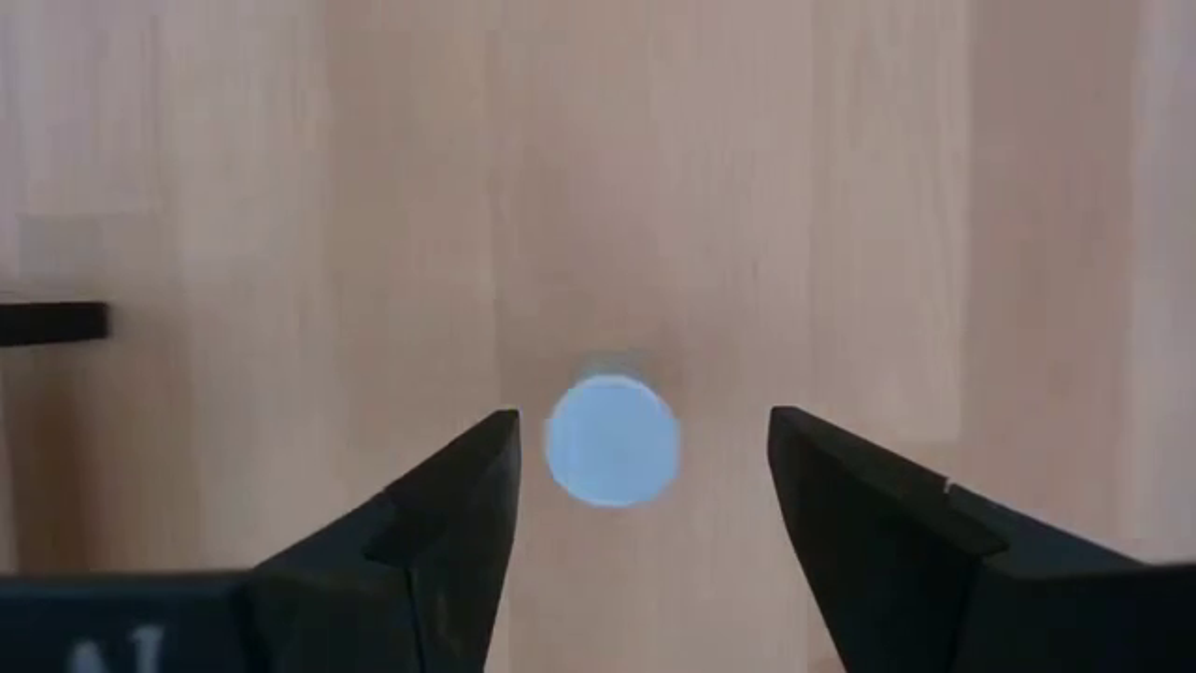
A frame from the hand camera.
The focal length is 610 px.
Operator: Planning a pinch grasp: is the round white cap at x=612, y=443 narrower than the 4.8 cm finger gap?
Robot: Yes.
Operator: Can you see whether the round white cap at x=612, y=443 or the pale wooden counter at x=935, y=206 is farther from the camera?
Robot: pale wooden counter
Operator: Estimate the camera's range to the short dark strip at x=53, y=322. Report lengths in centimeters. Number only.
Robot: 16.5
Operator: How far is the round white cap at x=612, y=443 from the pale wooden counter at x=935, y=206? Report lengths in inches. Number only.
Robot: 4.9
